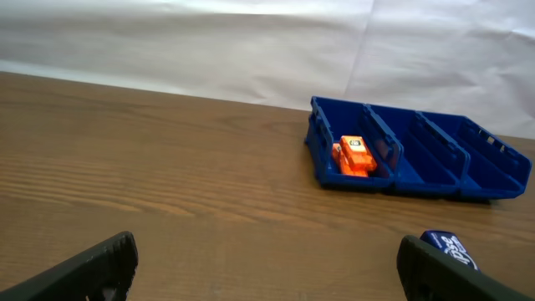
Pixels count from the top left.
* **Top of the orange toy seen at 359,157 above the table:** 0.055 metres.
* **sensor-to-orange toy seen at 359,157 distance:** 0.395 metres.
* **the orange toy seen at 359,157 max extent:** 0.061 metres.
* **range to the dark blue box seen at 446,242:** 0.302 metres.
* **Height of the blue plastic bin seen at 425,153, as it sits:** 0.083 metres.
